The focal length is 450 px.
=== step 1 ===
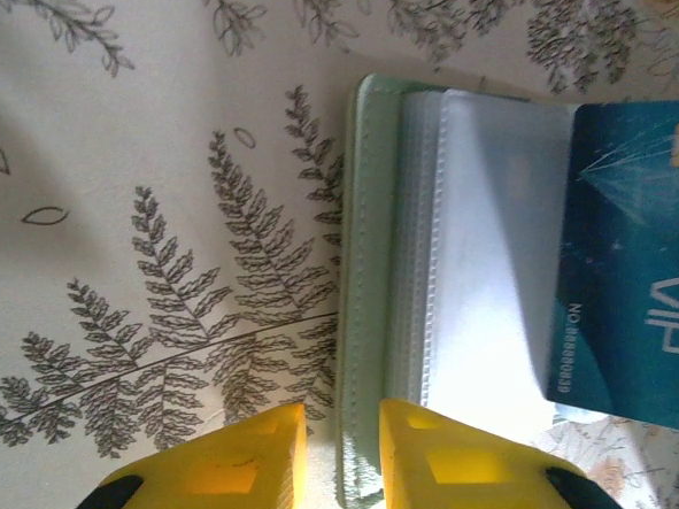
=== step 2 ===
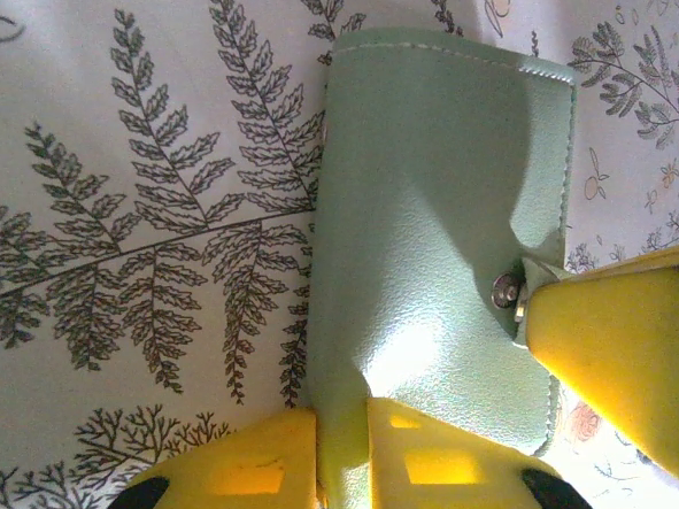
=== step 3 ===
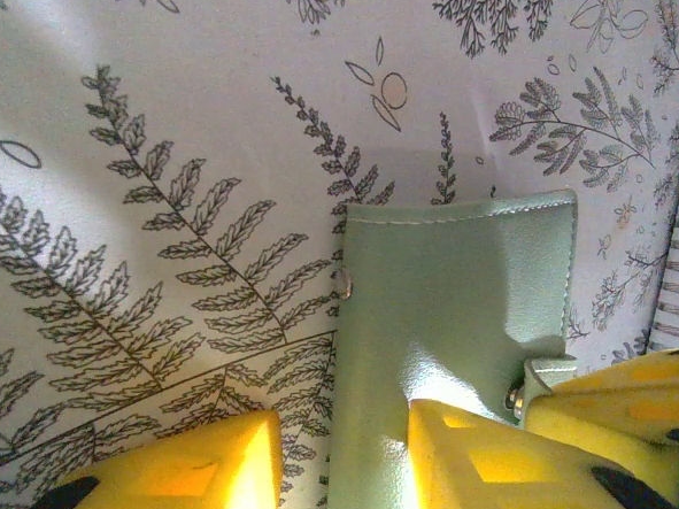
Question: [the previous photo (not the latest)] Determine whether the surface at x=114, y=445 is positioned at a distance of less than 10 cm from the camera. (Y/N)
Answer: Y

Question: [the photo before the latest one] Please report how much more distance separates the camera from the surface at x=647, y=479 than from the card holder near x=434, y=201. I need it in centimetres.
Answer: The surface at x=647, y=479 sits 14.9 cm further back.

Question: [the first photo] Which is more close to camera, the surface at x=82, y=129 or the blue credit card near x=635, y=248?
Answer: The surface at x=82, y=129 is the nearer one.

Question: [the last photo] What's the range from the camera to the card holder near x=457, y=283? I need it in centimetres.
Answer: Around 10.1 cm.

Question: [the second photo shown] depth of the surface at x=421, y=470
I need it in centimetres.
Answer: 7.2 cm, roughly.

